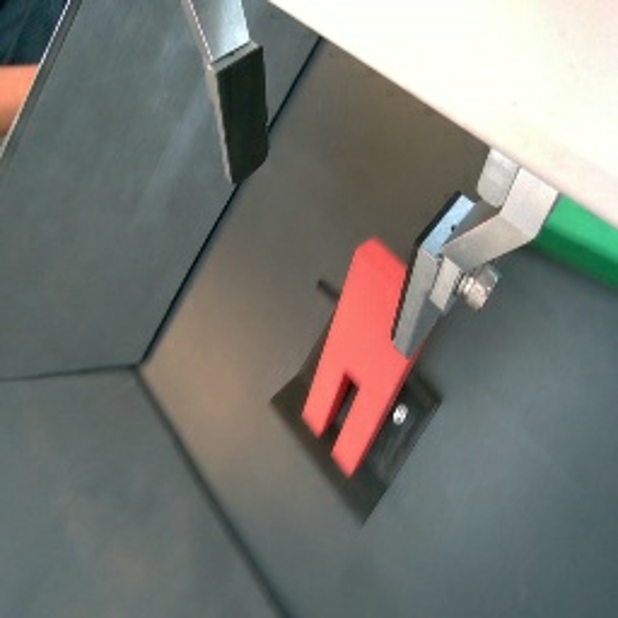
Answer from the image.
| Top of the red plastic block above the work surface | 0.12 m. |
